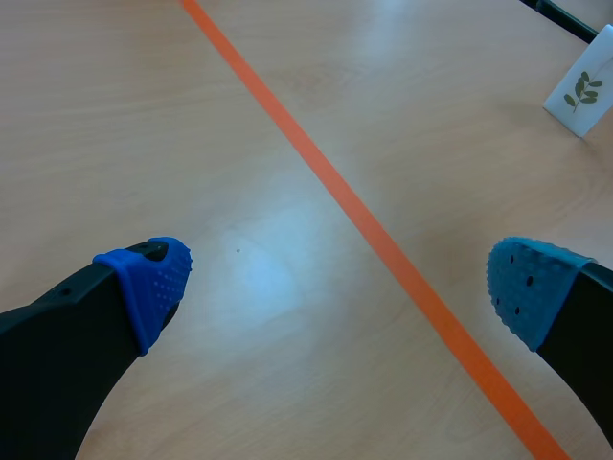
Input: What distance is there between the card @ (583, 86) and pixel (433, 301)? No need to be exact. Answer in a sentence.
Output: distance from the card @ (583, 86) to pixel (433, 301) is roughly 12 in
Input: Pixel (170, 334) is how far from pixel (528, 163)? No need to be exact. Answer in a sentence.
Output: The Euclidean distance from pixel (528, 163) to pixel (170, 334) measures 14 in.
Input: Of the card @ (583, 86) and pixel (170, 334), which has the smaller depth? Answer in a sentence.
Output: Of the card @ (583, 86) and pixel (170, 334), the camera is closer to pixel (170, 334).
Input: What is the distance between pixel (469, 295) and pixel (167, 226), measured point to point? No need to be exact. Answer in a sentence.
Output: The distance separating pixel (469, 295) and pixel (167, 226) is roughly 9 in.
Input: is pixel (469, 295) closer than 7 in to the camera
(yes/no)
Output: No.
Input: I'm checking: pixel (528, 163) further than 7 in from the camera? (yes/no)
Output: Yes.
Input: the depth at pixel (433, 301)? No need to be exact. Answer in a sentence.
Output: Looking through the camera, pixel (433, 301) is about 10 in away.
Input: Camera distance of pixel (593, 367)? No need to be exact. Answer in a sentence.
Output: The distance from the camera to pixel (593, 367) is 3 in.
